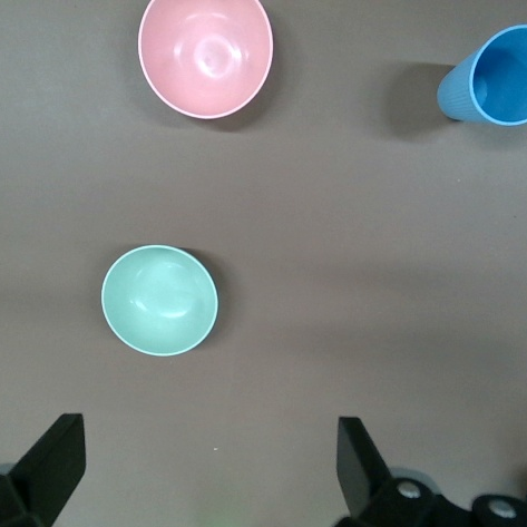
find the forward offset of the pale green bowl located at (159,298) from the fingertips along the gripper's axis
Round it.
Around 38 centimeters
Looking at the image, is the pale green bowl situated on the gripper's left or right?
Left
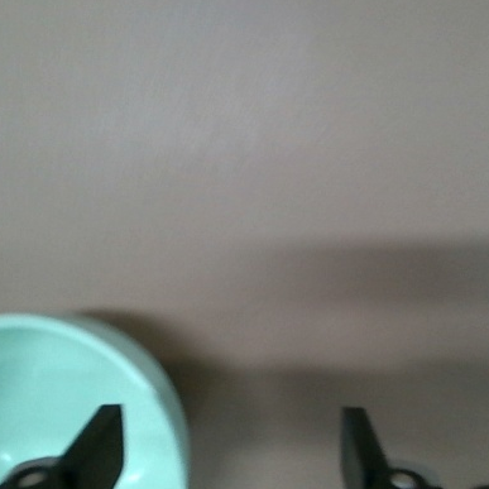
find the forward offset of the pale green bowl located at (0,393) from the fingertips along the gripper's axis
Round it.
Around 9 centimeters
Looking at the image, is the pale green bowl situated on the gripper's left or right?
Left
